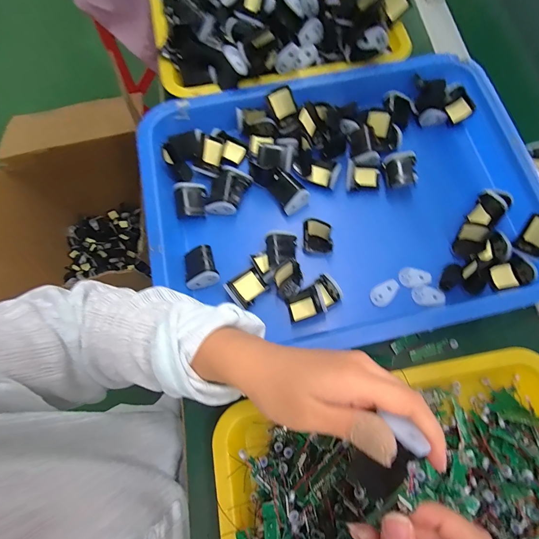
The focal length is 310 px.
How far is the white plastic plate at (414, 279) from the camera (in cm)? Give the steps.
Edges: (398, 274), (431, 282)
True size ≈ 3.9 cm
Size in pixels = √((431 - 398)² + (282 - 274)²) = 34 px
Distance = focal length · true size / size in pixels = 310 · 3.9 / 34 = 35.6 cm
